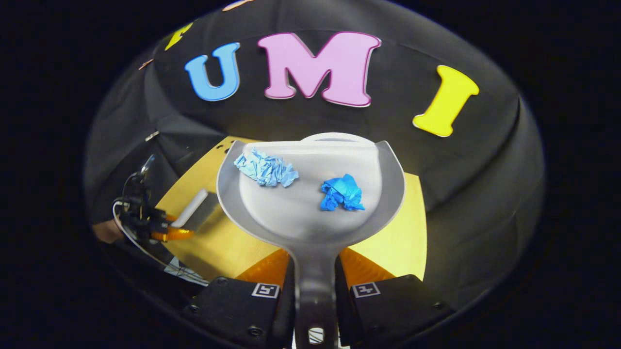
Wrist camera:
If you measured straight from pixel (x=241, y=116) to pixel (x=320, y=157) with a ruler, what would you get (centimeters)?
58.0
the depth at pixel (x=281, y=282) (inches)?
3.0
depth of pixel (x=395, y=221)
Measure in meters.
0.479
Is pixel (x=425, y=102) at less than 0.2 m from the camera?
no
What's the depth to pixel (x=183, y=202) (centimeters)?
49.0
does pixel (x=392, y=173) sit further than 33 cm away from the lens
no
